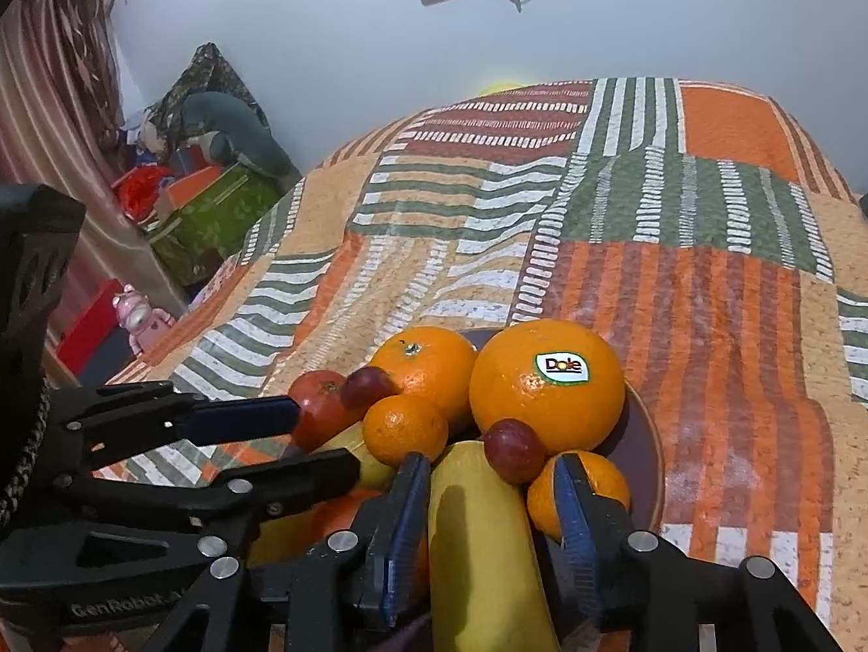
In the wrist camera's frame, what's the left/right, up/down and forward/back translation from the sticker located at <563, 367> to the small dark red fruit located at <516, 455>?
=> Left by 1.8 centimeters / down by 3.0 centimeters / back by 1.2 centimeters
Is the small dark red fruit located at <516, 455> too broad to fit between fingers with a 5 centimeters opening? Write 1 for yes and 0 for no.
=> 0
